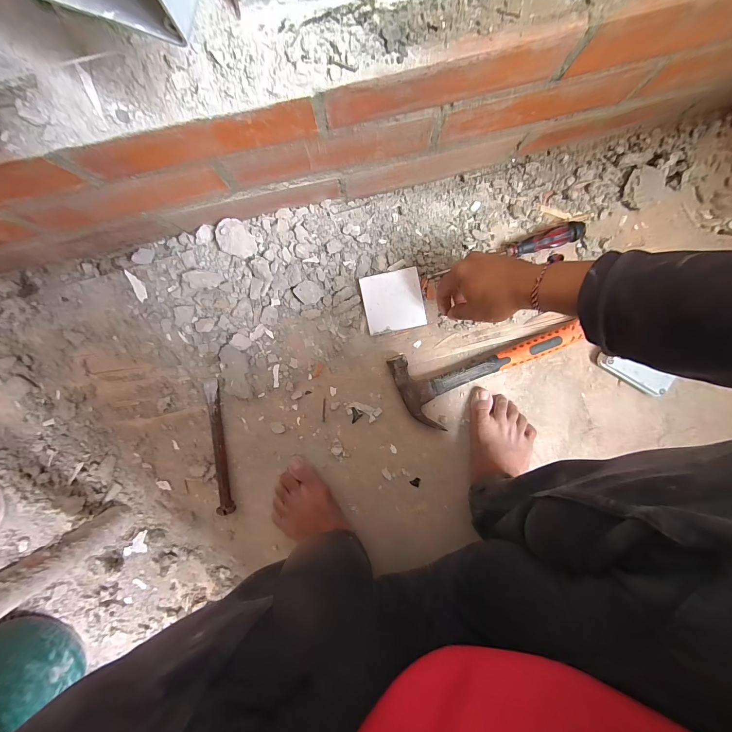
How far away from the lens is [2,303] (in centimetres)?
46.9

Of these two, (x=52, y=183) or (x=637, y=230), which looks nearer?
(x=52, y=183)

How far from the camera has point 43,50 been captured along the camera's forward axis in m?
0.23

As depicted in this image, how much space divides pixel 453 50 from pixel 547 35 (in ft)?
0.26

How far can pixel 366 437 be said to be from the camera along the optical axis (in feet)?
1.61

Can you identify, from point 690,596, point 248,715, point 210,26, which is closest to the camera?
point 690,596

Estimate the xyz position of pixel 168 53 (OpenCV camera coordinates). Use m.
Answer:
(-0.152, -0.241, 0.245)

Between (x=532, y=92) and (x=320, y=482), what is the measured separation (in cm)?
54.1

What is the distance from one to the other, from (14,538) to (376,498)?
1.862 ft

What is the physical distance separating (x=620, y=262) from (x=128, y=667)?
1.376 ft

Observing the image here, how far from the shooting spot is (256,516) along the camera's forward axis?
0.50 meters

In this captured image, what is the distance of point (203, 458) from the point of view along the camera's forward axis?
0.49 m

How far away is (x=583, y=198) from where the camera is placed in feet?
1.51

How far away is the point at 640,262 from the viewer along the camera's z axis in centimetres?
23.8

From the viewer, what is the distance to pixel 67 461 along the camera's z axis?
487 millimetres

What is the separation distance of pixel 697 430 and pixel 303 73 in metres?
0.69

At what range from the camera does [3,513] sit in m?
0.48

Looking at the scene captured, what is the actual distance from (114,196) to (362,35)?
0.30 meters

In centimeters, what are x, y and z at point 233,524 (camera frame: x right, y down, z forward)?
(-21.0, 25.0, 50.2)

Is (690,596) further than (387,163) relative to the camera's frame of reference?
No

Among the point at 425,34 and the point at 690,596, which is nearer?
the point at 690,596

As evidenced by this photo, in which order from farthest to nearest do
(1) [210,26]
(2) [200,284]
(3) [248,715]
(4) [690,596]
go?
1. (2) [200,284]
2. (1) [210,26]
3. (3) [248,715]
4. (4) [690,596]

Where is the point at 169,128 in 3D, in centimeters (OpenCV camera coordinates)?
(-16.8, -20.3, 27.1)
